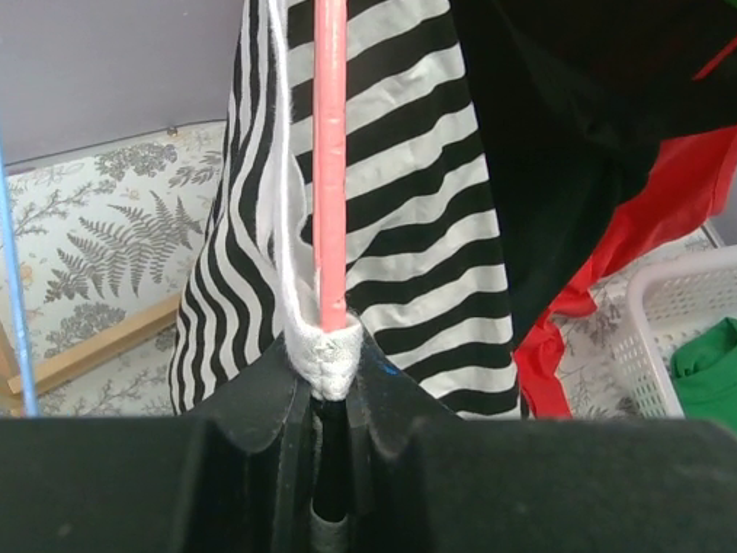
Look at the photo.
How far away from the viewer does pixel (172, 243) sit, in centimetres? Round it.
54 cm
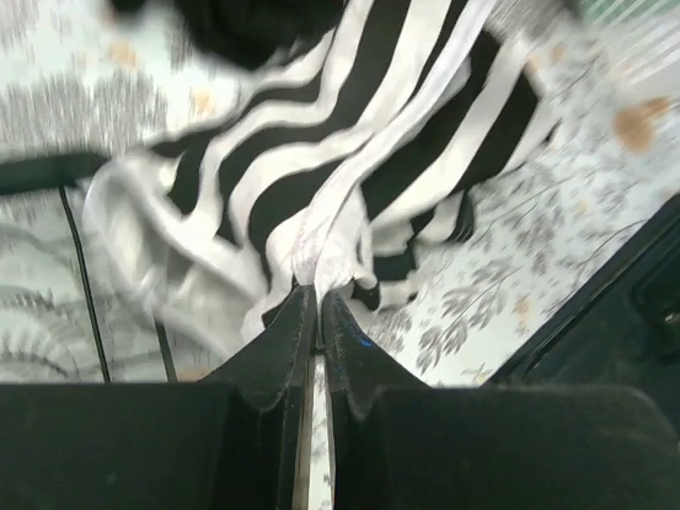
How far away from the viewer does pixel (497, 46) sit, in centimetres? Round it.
32 cm
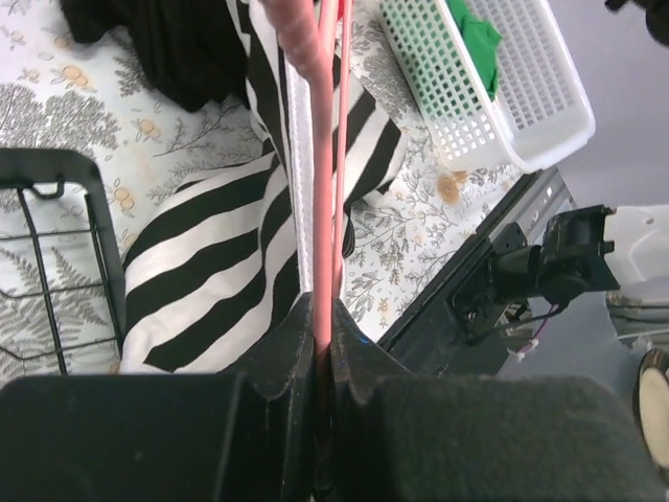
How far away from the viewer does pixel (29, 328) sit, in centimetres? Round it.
25 cm
